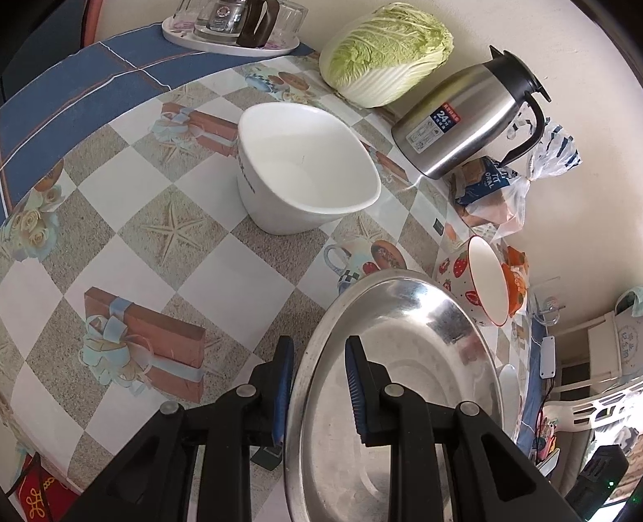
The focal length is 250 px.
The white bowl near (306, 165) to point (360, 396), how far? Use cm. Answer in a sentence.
The real-world distance between the white bowl near (306, 165) and point (360, 396) is approximately 21.9 cm.
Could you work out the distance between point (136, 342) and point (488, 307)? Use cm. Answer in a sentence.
The segment joining point (136, 342) and point (488, 307) has a length of 36.4 cm.
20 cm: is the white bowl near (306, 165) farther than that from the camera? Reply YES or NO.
YES
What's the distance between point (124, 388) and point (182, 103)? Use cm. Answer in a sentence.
The distance from point (124, 388) to point (182, 103) is 26.9 cm.
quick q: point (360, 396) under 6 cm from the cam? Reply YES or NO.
NO
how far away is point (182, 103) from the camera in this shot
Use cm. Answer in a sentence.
Point (182, 103) has a depth from the camera of 20.3 cm.
